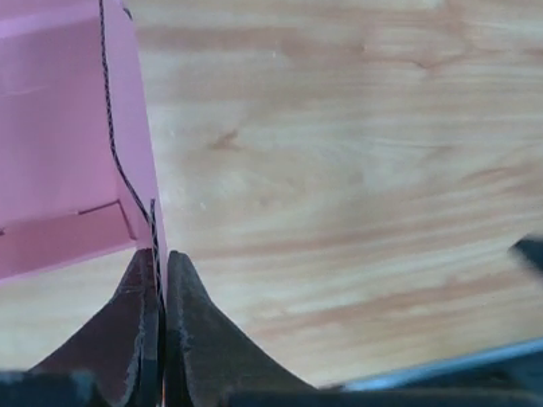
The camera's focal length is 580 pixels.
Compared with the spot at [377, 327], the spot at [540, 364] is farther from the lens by 99 millimeters.
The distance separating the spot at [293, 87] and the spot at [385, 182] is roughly 108 millimeters.
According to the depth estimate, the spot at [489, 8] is 445 millimeters from the camera.
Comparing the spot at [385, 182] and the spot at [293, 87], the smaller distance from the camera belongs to the spot at [293, 87].
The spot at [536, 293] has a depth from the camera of 566 millimeters.
